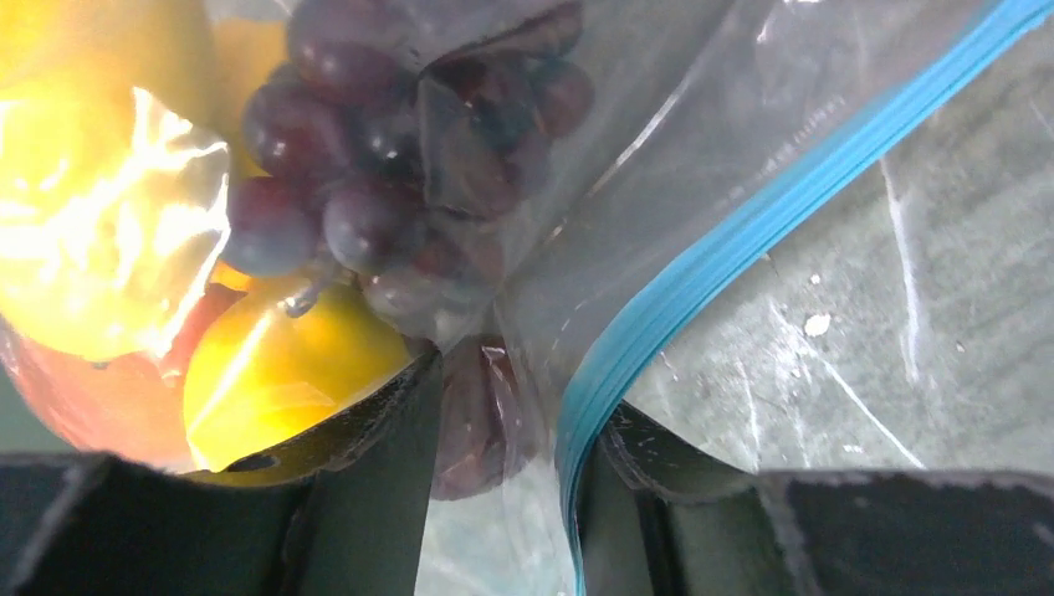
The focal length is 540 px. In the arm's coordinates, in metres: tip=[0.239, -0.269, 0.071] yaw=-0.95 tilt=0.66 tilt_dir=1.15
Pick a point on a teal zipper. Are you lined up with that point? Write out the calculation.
Teal zipper: pixel (726, 251)
Spot straight below the gripper: (567, 301)
Offset right in the image ≈ 0.053 m
Offset up in the image ≈ 0.025 m
Image right, in the arm's axes = (cos(yaw), sin(yaw)) = (cos(-0.95), sin(-0.95)) = (0.582, -0.813)
Image up, in the arm's axes = (-sin(yaw), cos(yaw)) = (0.813, 0.582)
Move = offset right × image right + offset up × image up = 0.053 × (0.582, -0.813) + 0.025 × (0.813, 0.582) = (0.051, -0.029) m
New position = tip + move = (0.239, -0.269) + (0.051, -0.029) = (0.290, -0.298) m
Distance to move = √(0.051² + (-0.029)²) = 0.059 m
Lined up (within 0.02 m)? 0.059 ≥ 0.02, so no
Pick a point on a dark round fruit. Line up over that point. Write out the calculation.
Dark round fruit: pixel (272, 242)
Spot straight below the gripper: (567, 301)
Offset right in the image ≈ -0.037 m
Offset up in the image ≈ 0.039 m
Image right, in the arm's axes = (cos(yaw), sin(yaw)) = (cos(-0.95), sin(-0.95)) = (0.582, -0.813)
Image up, in the arm's axes = (-sin(yaw), cos(yaw)) = (0.813, 0.582)
Move = offset right × image right + offset up × image up = -0.037 × (0.582, -0.813) + 0.039 × (0.813, 0.582) = (0.010, 0.053) m
New position = tip + move = (0.239, -0.269) + (0.010, 0.053) = (0.249, -0.216) m
Distance to move = √(0.010² + 0.053²) = 0.054 m
Lined up to begin with (within 0.02 m)? 0.054 ≥ 0.02, so no
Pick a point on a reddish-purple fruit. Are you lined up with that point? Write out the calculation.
Reddish-purple fruit: pixel (346, 34)
Spot straight below the gripper: (567, 301)
Offset right in the image ≈ -0.027 m
Offset up in the image ≈ 0.082 m
Image right, in the arm's axes = (cos(yaw), sin(yaw)) = (cos(-0.95), sin(-0.95)) = (0.582, -0.813)
Image up, in the arm's axes = (-sin(yaw), cos(yaw)) = (0.813, 0.582)
Move = offset right × image right + offset up × image up = -0.027 × (0.582, -0.813) + 0.082 × (0.813, 0.582) = (0.051, 0.070) m
New position = tip + move = (0.239, -0.269) + (0.051, 0.070) = (0.290, -0.199) m
Distance to move = √(0.051² + 0.070²) = 0.087 m
Lined up (within 0.02 m)? 0.087 ≥ 0.02, so no
